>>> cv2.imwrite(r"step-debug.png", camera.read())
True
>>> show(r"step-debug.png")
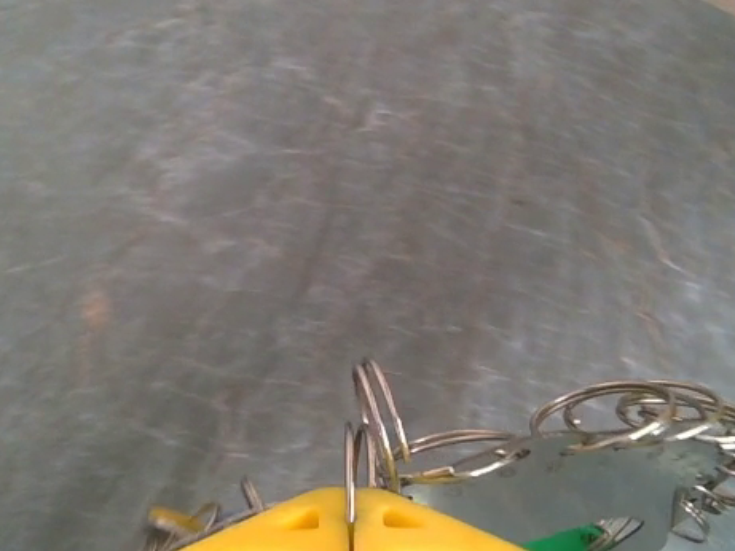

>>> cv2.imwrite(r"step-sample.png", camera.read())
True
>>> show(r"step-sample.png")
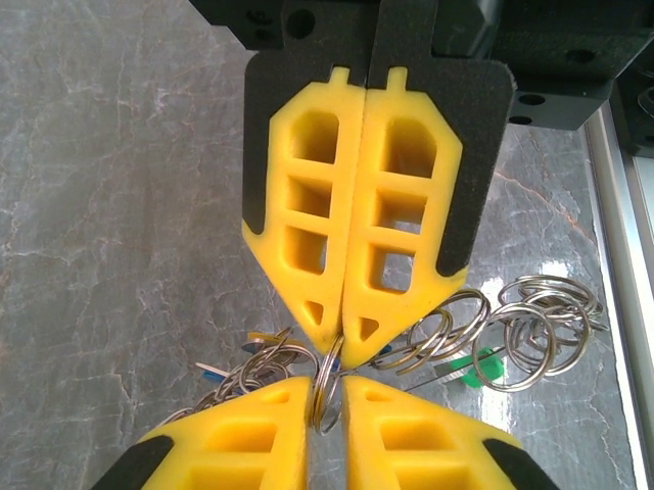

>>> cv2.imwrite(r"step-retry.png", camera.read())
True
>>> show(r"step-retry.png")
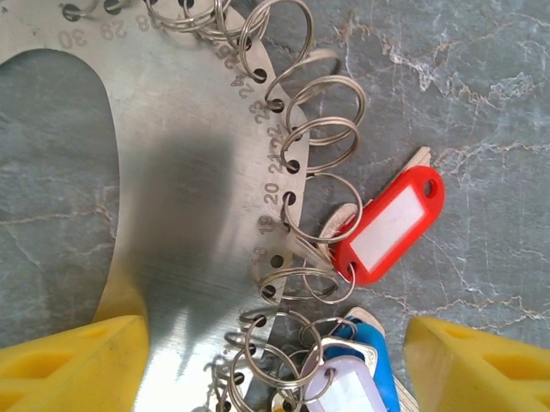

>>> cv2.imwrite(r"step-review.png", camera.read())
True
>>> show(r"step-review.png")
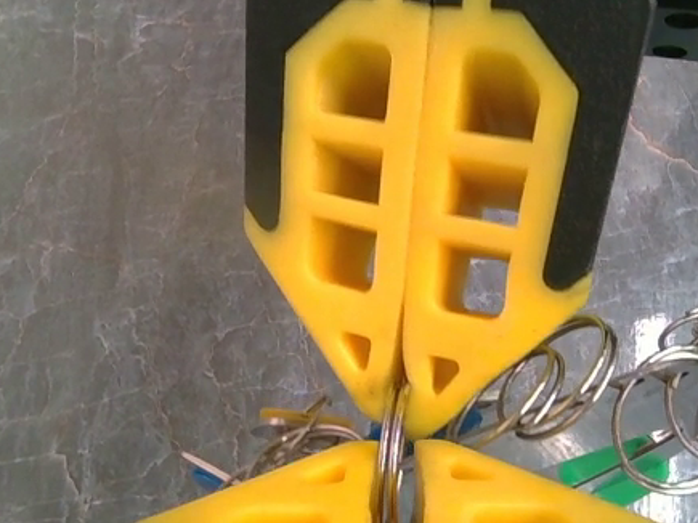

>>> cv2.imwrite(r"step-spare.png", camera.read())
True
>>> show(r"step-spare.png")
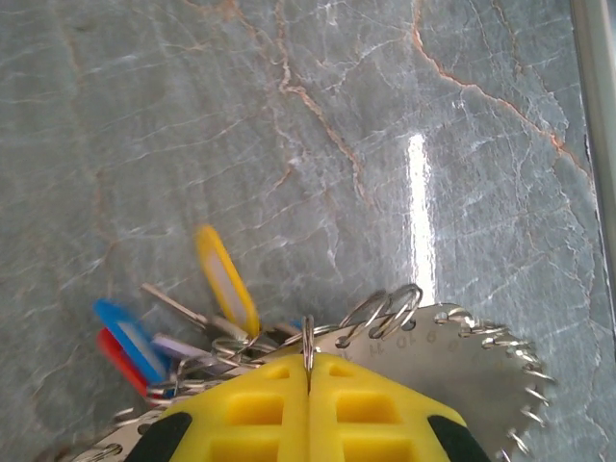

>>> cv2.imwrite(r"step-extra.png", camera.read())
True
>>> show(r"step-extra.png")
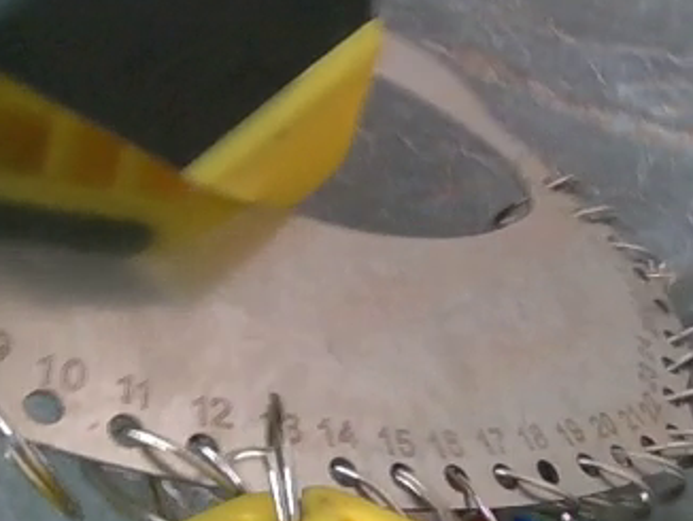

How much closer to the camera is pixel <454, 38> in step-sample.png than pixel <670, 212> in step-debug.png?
32.5 centimetres
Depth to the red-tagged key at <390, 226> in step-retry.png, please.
11.1 centimetres
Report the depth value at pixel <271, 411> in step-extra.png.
10.8 centimetres
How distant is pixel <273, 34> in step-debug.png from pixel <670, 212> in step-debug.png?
28.0 centimetres
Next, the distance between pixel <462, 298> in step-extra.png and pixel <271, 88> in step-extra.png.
4.9 centimetres
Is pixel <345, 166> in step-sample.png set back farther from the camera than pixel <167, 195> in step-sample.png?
no
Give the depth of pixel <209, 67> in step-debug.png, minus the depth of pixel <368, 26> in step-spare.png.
21.1 centimetres
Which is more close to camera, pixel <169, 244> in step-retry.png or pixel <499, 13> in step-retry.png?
pixel <169, 244> in step-retry.png
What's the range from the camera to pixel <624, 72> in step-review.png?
7.2 centimetres
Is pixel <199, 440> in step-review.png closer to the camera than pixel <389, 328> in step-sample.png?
no
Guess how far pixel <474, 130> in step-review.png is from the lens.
8.9 centimetres
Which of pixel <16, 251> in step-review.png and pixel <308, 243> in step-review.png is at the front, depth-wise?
pixel <308, 243> in step-review.png
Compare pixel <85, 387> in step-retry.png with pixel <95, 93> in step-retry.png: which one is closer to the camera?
pixel <85, 387> in step-retry.png
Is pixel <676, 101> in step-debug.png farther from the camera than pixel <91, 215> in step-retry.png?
yes
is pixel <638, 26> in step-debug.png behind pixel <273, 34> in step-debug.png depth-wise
yes
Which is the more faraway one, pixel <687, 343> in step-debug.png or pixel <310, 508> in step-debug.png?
pixel <687, 343> in step-debug.png
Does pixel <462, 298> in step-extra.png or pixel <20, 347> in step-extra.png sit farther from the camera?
pixel <462, 298> in step-extra.png
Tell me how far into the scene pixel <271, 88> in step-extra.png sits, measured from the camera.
11.2 centimetres
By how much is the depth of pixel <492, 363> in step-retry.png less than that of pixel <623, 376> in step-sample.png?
16.0 centimetres
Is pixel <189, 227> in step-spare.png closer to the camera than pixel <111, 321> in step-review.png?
yes
